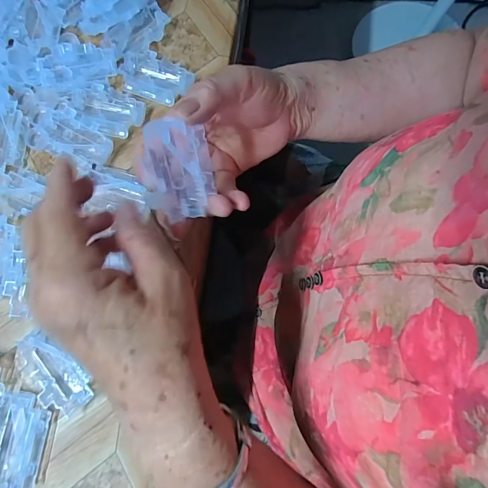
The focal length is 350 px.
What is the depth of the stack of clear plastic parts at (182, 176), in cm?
22.8
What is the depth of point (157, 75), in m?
0.33
